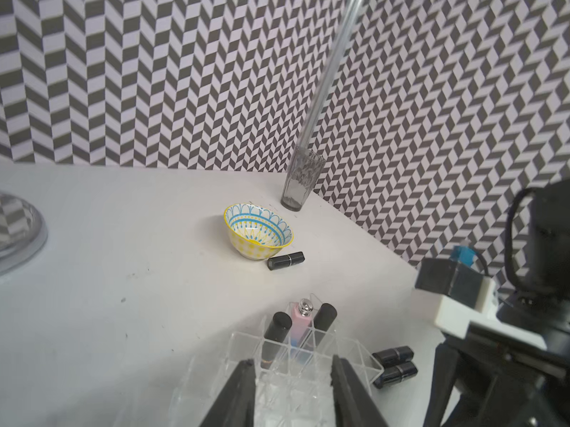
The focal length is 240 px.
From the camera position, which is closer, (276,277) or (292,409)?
(292,409)

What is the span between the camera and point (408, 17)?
651 millimetres

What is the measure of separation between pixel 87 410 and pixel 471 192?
77.7 centimetres

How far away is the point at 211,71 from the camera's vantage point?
54.5cm

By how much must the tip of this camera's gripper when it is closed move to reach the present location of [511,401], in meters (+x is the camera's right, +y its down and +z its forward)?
(0.152, 0.062, 0.061)

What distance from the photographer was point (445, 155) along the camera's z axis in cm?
63.0

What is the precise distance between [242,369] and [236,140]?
65.3 cm

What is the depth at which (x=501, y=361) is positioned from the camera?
0.168 m

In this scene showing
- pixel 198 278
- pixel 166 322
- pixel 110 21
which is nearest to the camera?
pixel 166 322

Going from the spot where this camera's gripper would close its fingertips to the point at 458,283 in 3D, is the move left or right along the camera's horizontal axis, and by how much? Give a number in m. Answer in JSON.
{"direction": "right", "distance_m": 0.116}

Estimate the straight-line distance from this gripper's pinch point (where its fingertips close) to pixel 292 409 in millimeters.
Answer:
195

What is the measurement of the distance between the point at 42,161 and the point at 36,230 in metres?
0.214

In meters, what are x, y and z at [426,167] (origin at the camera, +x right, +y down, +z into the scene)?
(0.383, -0.116, 0.659)

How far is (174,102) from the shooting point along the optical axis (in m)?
0.520

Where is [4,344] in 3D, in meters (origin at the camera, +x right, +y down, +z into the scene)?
(-0.239, 0.104, 0.196)

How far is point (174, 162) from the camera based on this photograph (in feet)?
1.895

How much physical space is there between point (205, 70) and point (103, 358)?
0.524 metres

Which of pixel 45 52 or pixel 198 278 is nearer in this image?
pixel 198 278

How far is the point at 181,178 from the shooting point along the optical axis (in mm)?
549

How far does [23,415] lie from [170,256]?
0.196 m

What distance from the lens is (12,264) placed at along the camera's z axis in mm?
244

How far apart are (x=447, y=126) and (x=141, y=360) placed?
758 millimetres

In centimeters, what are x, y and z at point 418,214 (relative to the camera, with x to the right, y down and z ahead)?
(37.8, 0.3, 68.2)

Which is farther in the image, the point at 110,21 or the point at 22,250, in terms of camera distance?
the point at 110,21

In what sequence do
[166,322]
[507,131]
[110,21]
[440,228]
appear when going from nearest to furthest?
[166,322] → [110,21] → [507,131] → [440,228]

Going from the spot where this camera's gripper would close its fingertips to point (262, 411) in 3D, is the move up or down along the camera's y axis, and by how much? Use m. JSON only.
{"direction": "down", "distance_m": 0.124}

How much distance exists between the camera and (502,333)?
6.73 inches
